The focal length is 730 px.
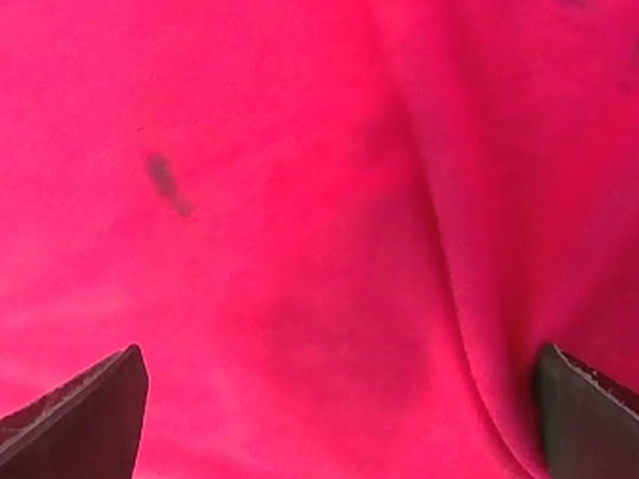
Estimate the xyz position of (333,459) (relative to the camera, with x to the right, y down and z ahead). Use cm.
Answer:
(0.3, 5.0, 16.4)

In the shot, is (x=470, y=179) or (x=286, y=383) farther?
(x=286, y=383)

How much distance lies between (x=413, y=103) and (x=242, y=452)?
90 millimetres

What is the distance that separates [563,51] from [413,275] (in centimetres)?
5.3

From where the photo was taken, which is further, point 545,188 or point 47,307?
point 47,307

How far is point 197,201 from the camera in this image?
0.537 ft

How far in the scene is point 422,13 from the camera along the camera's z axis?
0.457ft

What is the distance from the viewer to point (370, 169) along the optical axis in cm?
14.9

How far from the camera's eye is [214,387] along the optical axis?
0.169 m

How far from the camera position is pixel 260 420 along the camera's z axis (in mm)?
167

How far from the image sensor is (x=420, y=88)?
141 mm

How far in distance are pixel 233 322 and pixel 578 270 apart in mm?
76

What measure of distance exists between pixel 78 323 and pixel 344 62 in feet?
0.299

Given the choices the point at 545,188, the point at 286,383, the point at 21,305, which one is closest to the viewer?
the point at 545,188

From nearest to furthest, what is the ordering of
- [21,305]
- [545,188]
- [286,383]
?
[545,188] < [286,383] < [21,305]

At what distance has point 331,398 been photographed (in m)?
0.161

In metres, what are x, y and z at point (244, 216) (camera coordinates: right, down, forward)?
(-0.016, -0.005, 0.160)

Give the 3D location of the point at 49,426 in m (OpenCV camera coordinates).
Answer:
(-0.038, 0.027, 0.103)

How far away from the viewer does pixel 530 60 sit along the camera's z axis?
138 millimetres

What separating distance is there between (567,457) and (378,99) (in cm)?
7.7

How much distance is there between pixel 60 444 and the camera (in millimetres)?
106

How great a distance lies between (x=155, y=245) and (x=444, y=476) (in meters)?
0.083

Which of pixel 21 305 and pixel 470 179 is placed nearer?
pixel 470 179
